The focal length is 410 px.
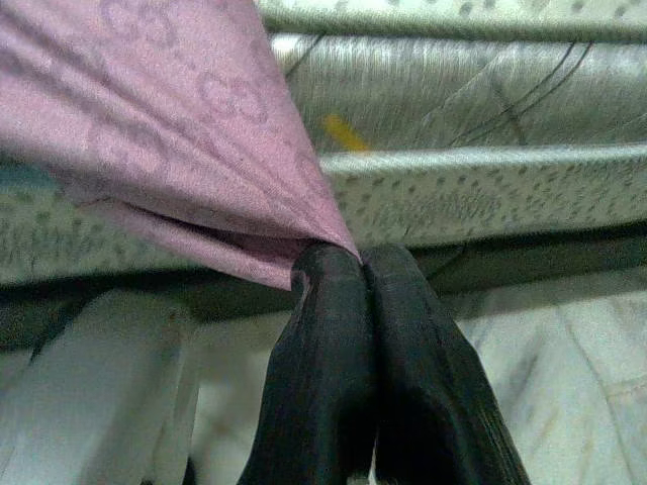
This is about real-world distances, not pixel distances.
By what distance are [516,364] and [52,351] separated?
61.4cm

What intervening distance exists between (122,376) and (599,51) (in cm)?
29.0

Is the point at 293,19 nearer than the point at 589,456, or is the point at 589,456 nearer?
the point at 293,19

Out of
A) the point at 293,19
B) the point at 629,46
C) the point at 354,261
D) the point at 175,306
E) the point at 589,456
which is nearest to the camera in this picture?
the point at 354,261

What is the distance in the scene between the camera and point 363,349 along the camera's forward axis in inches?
2.42

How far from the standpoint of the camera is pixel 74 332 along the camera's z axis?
0.22 meters

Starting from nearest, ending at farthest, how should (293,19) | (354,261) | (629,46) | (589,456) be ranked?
1. (354,261)
2. (293,19)
3. (629,46)
4. (589,456)

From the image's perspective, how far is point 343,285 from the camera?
72 mm

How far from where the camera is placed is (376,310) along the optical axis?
0.07 metres

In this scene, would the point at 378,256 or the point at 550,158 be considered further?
the point at 550,158

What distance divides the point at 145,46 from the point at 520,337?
2.189 feet

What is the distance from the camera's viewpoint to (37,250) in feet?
0.80

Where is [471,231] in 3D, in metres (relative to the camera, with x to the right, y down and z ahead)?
(0.127, -0.006, 0.357)

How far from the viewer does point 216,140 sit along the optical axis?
0.358 feet

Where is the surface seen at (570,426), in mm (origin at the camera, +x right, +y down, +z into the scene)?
(358, 273, 604)

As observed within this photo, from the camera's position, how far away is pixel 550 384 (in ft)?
2.05

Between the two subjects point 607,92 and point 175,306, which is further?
point 175,306

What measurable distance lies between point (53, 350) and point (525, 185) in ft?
0.98

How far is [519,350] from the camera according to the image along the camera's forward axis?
2.090 feet

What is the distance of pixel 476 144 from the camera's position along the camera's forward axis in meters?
0.23

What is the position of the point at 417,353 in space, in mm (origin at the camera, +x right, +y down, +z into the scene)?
(14, 17, 61)

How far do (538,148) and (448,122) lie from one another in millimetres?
70

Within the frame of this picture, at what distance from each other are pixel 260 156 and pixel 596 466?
71.2 centimetres
